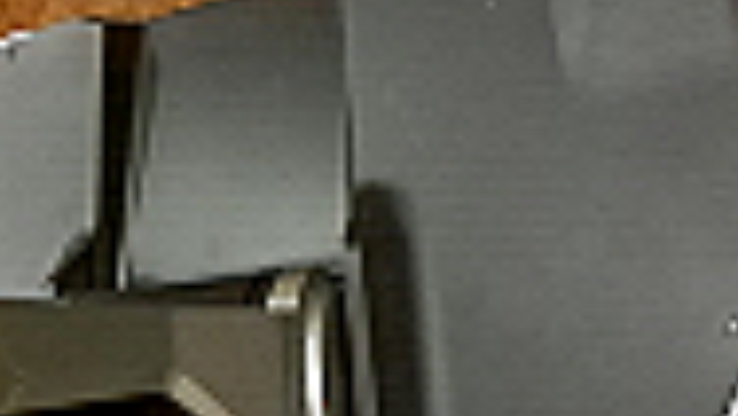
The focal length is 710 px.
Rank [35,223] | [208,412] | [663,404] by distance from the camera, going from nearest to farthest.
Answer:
[208,412] < [663,404] < [35,223]

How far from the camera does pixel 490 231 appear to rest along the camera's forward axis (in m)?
0.41

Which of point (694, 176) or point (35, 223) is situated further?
point (35, 223)

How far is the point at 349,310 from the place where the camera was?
398mm

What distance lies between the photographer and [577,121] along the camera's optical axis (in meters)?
0.42

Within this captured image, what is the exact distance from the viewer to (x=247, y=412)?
1.041ft

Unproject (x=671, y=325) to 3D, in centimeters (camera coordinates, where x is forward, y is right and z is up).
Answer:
(38.4, 15.1, -6.1)

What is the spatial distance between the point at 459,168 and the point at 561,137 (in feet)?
0.19

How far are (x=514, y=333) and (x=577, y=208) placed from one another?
7.7 centimetres

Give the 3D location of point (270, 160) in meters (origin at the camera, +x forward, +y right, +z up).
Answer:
(0.489, -0.068, 0.032)

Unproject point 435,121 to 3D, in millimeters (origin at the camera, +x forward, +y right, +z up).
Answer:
(433, 38, 50)

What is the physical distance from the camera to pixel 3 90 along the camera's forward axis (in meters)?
0.55

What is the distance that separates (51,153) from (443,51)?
299mm

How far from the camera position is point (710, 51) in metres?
0.41

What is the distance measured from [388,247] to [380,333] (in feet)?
0.16

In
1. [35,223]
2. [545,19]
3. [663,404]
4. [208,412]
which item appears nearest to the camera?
[208,412]

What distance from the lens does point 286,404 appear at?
0.35m

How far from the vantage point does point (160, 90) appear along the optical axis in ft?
1.78

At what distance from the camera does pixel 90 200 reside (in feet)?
1.64

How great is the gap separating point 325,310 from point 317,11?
23.3cm

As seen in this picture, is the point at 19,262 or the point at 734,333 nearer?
the point at 734,333

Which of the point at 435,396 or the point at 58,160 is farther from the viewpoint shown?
the point at 58,160

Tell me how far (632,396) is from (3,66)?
1.676 feet
